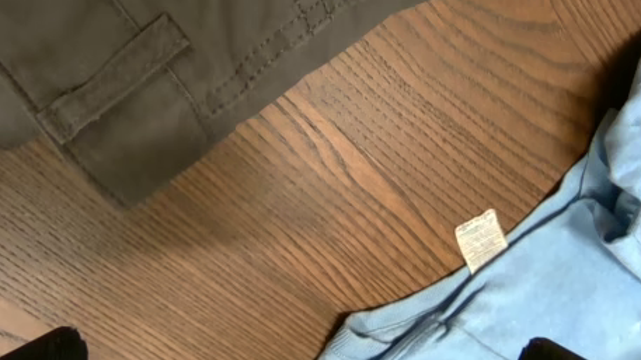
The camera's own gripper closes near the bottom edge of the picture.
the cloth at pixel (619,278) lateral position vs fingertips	200 millimetres to the right
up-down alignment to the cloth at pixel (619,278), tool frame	103 millimetres down
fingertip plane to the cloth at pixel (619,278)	164 millimetres
